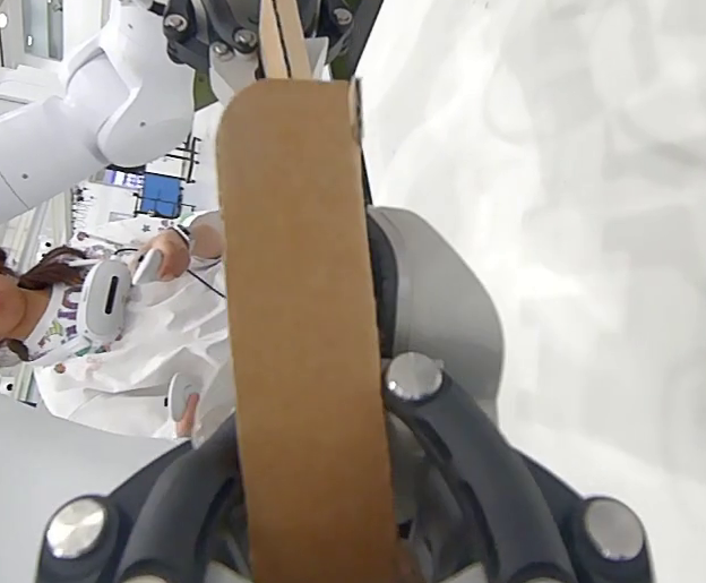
**Does the spot at (612, 580) or the spot at (646, 423) sit farther from the camera?**
the spot at (646, 423)

**What distance separates the spot at (661, 559) from the camera (cm)?**
24.2 centimeters

**Say which is more distant from the camera: the spot at (336, 442) or the spot at (496, 228).**
the spot at (496, 228)

**Is the spot at (359, 335) at less than 20 centimeters from the camera? Return a boolean.**
true

**The spot at (646, 423) is how far from the spot at (336, 442) (cm)?**
22.3 centimeters

**At what distance from the camera does the spot at (302, 346) appear (cm)?**
8.7 centimeters

